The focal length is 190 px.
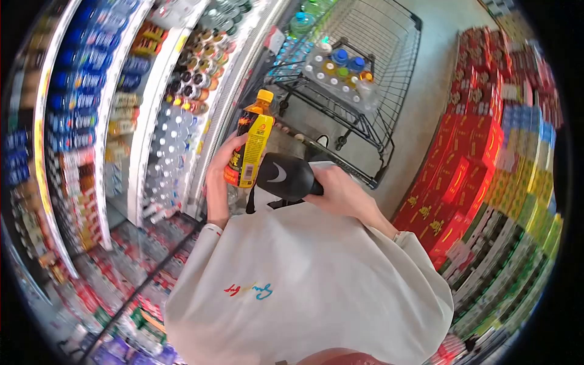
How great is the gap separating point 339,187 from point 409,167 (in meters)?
1.45

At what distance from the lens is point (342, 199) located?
28.9 centimetres

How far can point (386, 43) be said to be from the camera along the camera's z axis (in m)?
0.73

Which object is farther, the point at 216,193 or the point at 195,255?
the point at 216,193

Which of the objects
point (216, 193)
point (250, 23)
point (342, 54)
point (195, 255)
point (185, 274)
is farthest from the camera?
point (250, 23)

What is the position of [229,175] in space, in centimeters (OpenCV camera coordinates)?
(-10.7, 0.7, 36.3)

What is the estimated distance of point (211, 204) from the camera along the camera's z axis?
39.4cm

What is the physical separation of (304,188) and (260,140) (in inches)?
5.00

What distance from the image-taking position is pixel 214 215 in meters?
0.40

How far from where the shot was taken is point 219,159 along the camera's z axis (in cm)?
36.6

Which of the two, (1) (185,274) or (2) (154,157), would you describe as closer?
(1) (185,274)

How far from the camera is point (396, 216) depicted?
4.460ft

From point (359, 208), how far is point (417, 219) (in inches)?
48.57

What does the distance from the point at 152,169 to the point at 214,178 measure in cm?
89.2

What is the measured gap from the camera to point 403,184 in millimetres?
1371

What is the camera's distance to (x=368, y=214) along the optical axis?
0.29 metres

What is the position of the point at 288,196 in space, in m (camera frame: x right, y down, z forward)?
(0.009, 0.041, 0.302)

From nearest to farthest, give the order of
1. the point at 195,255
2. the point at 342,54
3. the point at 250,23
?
the point at 195,255
the point at 342,54
the point at 250,23

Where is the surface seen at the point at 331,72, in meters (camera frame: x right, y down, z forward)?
(0.226, -0.461, 0.764)

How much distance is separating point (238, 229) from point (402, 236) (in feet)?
1.15

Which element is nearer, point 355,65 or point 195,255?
point 195,255

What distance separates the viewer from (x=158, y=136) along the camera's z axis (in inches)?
37.08

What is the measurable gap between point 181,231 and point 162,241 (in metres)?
0.27
